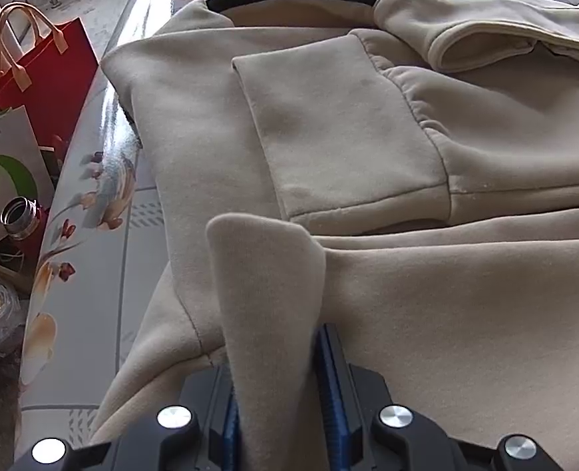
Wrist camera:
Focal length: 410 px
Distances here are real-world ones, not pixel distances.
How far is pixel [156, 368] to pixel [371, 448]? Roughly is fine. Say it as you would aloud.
Seventy millimetres
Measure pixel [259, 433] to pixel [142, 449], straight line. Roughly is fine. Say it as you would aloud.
Twenty-nine millimetres
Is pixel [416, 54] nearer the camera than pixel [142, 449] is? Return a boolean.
False
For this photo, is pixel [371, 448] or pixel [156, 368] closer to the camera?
Pixel [371, 448]
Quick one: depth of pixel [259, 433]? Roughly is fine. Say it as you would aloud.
Eighty-six millimetres
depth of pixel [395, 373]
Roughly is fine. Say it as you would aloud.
One hundred eighteen millimetres
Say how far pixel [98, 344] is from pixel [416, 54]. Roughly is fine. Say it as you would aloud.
Two hundred millimetres
